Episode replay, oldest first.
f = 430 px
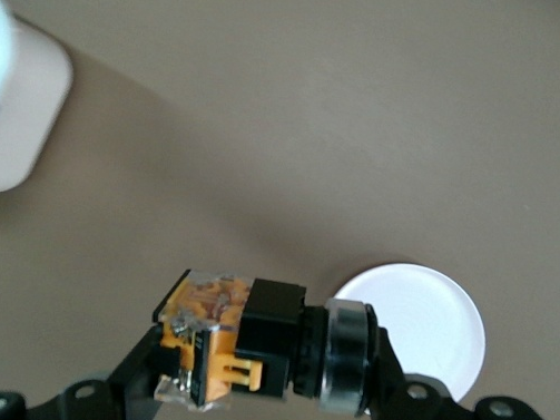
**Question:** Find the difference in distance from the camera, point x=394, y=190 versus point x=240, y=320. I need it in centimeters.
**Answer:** 35.6 centimeters.

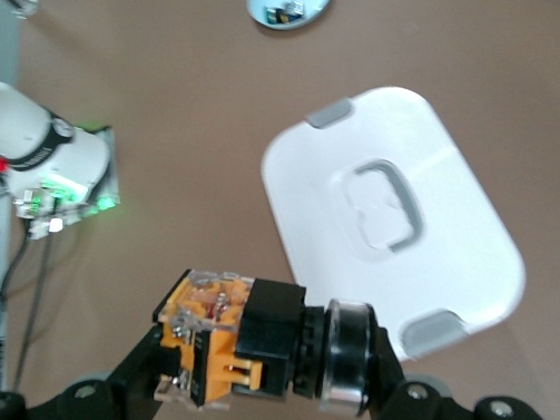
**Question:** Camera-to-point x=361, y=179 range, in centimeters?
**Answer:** 53.9 centimeters.

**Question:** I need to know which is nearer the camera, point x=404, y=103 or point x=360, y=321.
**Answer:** Point x=360, y=321.

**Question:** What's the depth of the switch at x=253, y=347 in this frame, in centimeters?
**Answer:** 12.3 centimeters.

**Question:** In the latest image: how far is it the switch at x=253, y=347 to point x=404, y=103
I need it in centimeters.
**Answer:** 50.1 centimeters.

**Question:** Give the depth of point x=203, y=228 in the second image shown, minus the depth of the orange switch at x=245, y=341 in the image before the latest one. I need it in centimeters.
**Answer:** 64.8 centimeters.

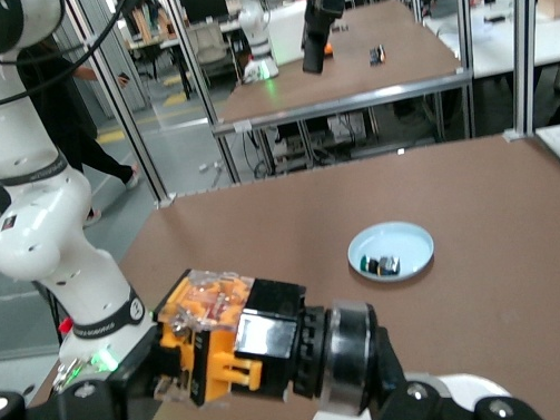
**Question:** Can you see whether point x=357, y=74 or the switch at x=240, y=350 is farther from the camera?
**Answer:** Point x=357, y=74.

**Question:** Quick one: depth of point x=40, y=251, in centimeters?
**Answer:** 63.9 centimeters.

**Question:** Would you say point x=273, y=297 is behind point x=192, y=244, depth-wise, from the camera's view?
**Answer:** Nope.

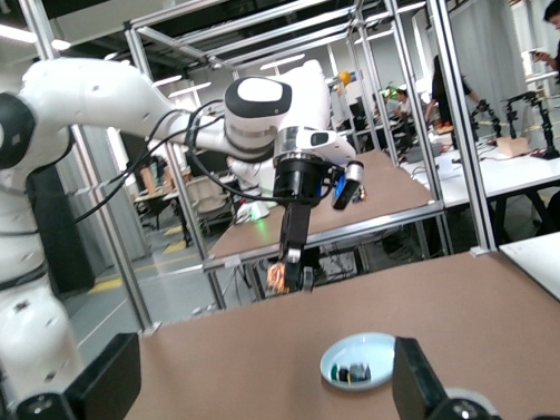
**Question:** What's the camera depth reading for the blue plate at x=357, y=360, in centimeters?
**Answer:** 97.4 centimeters.

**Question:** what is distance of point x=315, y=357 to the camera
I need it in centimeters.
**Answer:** 103.9 centimeters.

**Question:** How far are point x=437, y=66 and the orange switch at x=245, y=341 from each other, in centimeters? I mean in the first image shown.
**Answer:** 43.3 centimeters.

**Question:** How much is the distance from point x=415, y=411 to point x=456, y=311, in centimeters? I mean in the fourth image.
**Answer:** 103.4 centimeters.

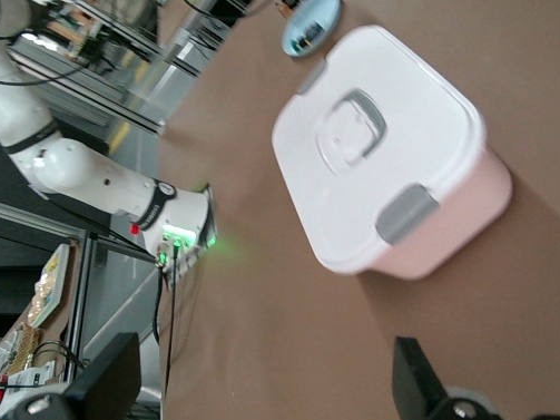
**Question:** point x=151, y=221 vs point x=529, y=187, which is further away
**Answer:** Point x=151, y=221.

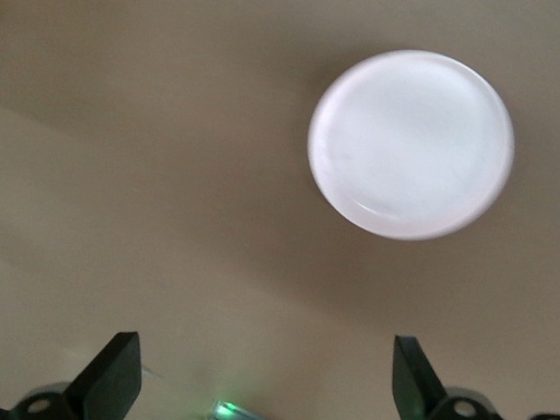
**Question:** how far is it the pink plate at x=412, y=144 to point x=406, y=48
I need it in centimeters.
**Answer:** 9.0 centimeters.

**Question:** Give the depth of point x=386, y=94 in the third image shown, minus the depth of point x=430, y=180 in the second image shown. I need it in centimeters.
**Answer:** 136.6 centimeters.

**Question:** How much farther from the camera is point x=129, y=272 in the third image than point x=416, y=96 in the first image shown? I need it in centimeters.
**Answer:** 70.3 centimeters.

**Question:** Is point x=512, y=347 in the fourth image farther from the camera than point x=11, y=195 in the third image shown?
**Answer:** Yep.

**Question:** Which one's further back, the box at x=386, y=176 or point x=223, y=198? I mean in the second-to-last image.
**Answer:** Point x=223, y=198.

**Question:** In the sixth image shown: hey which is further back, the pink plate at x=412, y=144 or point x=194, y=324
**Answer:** Point x=194, y=324.

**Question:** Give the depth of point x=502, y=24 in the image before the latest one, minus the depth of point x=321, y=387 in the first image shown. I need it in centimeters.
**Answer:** 47.4 centimeters.

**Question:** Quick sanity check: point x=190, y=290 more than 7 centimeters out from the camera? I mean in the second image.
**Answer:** Yep.

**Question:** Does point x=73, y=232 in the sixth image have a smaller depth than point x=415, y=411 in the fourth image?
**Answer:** Nope.

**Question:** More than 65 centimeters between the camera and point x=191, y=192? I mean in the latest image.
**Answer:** Nope.

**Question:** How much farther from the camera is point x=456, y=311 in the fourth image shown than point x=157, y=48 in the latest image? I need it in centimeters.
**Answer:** 62.0 centimeters.

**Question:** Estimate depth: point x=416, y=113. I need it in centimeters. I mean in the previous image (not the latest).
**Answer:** 45.9 centimeters.

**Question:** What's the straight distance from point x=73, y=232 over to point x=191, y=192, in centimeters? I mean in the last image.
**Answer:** 19.1 centimeters.

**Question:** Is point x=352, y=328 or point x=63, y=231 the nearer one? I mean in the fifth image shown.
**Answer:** Point x=352, y=328.

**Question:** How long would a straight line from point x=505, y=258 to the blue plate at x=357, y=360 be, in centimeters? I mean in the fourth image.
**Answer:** 58.6 centimeters.

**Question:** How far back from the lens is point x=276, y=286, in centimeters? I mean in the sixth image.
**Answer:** 52.9 centimeters.

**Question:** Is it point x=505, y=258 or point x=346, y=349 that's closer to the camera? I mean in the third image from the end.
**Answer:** Point x=346, y=349.

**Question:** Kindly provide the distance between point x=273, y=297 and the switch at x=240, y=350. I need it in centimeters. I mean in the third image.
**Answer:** 2.3 centimeters.

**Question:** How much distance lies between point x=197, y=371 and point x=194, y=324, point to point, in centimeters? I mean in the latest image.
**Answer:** 8.6 centimeters.

